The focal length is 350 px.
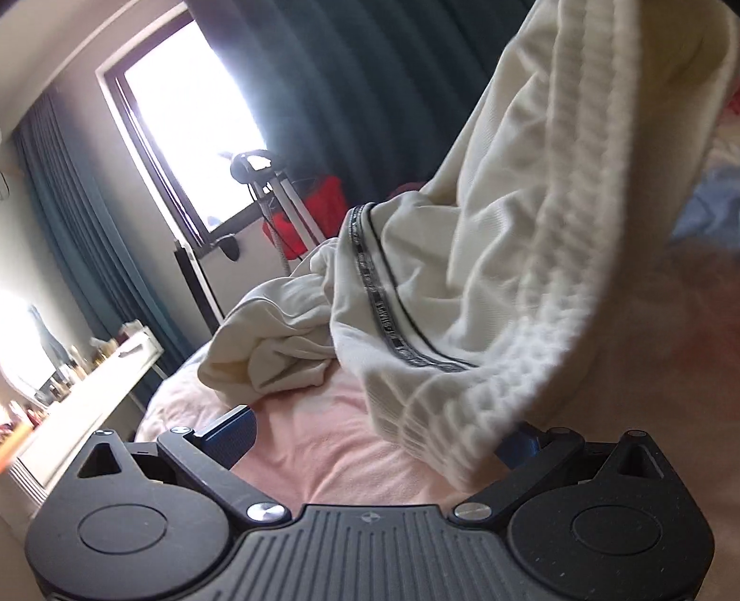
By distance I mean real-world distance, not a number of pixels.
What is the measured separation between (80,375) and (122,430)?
43.3 cm

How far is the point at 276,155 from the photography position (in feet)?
4.17

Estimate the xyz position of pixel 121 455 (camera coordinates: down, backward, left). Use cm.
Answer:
(3.8, -6.7, 6.4)

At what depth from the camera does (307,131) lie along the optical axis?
1.47m

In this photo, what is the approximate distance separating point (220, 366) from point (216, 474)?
0.32m

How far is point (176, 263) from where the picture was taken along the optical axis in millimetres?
1707

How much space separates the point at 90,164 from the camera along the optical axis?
1456 millimetres

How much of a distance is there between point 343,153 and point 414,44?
0.69 metres

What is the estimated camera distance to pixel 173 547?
0.04 metres

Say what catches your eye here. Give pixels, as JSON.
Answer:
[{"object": "pink bed", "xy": [320, 449]}]

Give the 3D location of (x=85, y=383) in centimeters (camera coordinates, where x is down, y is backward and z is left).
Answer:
(29.7, -100.7, 110.9)

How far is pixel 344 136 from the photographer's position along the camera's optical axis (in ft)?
4.96

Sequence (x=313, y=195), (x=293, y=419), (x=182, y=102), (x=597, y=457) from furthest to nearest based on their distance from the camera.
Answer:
1. (x=182, y=102)
2. (x=313, y=195)
3. (x=293, y=419)
4. (x=597, y=457)

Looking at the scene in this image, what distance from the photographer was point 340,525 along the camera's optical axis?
54 mm

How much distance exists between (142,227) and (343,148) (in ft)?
3.83

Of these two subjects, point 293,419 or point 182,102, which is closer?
point 293,419

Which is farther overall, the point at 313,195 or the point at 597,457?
the point at 313,195

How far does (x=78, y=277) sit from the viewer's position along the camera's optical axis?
1.52 m
